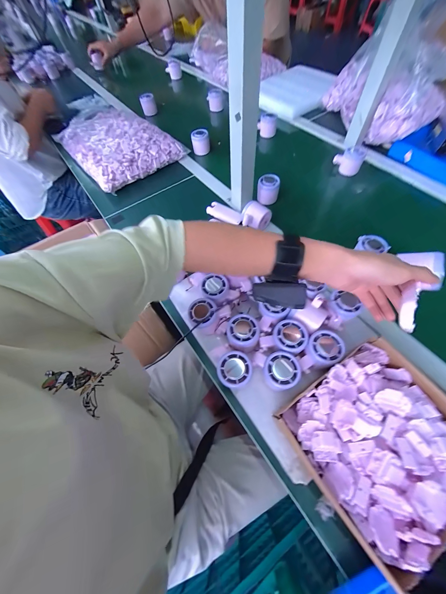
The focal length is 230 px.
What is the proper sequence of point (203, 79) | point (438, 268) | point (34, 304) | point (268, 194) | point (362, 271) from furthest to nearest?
point (203, 79) → point (268, 194) → point (438, 268) → point (362, 271) → point (34, 304)

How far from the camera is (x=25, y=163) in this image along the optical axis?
0.900m

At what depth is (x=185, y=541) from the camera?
1.293ft

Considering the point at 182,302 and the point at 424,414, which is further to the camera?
the point at 182,302

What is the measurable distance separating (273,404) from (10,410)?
1.112 ft

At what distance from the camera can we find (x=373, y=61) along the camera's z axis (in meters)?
0.557

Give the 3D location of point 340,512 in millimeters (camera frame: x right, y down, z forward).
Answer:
(158, 290, 303)

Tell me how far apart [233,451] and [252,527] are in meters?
0.512

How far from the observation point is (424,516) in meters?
0.244

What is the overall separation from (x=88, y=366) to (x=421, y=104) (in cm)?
93.4

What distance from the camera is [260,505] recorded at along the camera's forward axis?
0.443 metres

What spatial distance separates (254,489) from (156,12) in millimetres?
1903

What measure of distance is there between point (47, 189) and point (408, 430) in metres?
1.383

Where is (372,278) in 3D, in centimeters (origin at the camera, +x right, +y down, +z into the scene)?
(18.2, -2.3, 27.5)

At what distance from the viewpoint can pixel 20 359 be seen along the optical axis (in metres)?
0.180

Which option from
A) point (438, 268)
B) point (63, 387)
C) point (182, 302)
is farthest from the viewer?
point (182, 302)

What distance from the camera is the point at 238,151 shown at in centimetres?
49.5

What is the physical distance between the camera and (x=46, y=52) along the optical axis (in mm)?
1337

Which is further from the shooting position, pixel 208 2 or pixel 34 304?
pixel 208 2

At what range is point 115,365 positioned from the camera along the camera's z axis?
0.279 metres

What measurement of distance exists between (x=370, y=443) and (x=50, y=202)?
1357mm

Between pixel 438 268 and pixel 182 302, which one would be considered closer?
pixel 438 268

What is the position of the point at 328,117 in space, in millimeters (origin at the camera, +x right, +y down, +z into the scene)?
(388, -663, 834)
